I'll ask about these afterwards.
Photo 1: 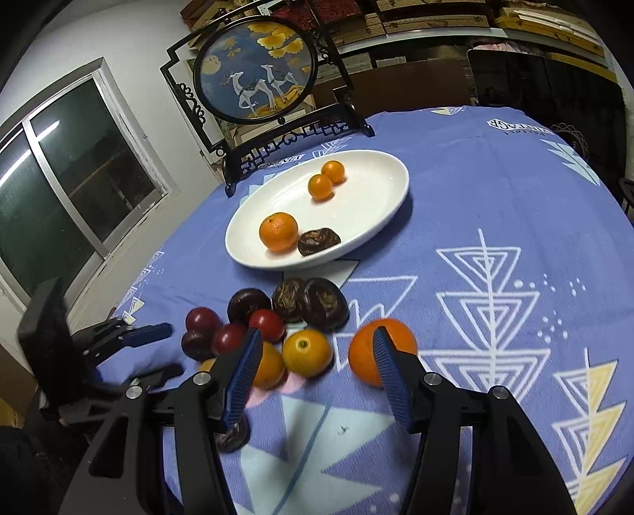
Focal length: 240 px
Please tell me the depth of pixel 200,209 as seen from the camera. 0.58 meters
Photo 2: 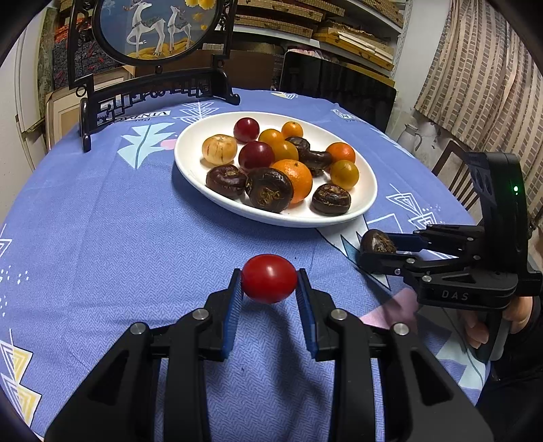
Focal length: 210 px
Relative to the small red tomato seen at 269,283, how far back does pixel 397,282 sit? 0.07 meters
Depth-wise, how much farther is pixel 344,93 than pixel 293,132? 0.85 meters
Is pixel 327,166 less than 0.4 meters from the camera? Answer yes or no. Yes
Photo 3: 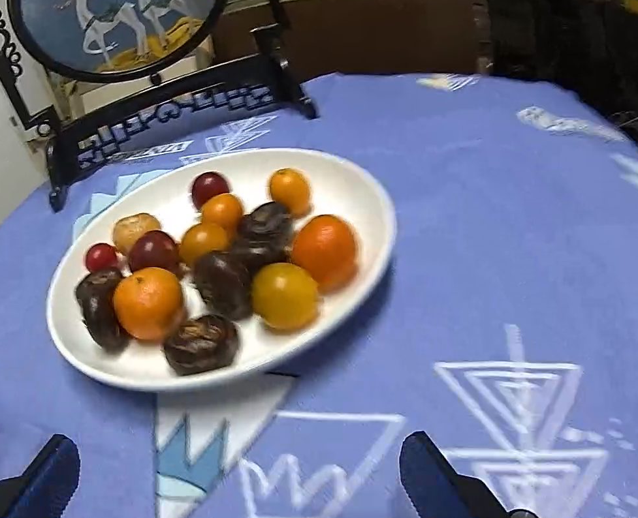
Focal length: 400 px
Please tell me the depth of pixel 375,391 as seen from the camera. 0.20 meters
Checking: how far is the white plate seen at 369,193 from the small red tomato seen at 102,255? 0.21 meters
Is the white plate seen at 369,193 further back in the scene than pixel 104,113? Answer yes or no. No
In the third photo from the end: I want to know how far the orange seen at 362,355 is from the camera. 0.14 meters
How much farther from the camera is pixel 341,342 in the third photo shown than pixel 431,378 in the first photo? 0.15 meters
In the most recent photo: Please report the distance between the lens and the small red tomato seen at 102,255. 0.28 meters
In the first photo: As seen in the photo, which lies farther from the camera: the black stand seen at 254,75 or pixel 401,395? The black stand seen at 254,75
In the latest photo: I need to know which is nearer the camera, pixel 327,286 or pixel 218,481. Pixel 218,481
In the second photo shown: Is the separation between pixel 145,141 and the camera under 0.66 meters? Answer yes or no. Yes
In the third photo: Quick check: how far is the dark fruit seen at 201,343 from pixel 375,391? 0.09 meters
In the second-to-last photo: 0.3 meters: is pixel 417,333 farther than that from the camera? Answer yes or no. No
